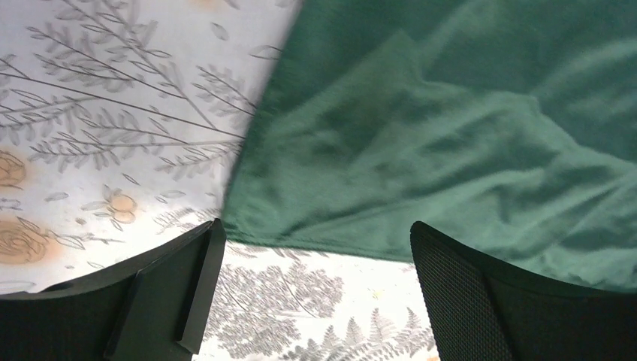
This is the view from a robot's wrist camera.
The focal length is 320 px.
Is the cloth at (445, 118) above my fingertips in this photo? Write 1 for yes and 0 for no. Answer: 1.
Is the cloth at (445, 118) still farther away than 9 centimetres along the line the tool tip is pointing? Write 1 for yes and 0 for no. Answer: 0
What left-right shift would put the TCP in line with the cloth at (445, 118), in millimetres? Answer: Just about 64 millimetres right.
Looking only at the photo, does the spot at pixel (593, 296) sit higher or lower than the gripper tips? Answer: In the photo, the spot at pixel (593, 296) appears lower than the gripper tips.
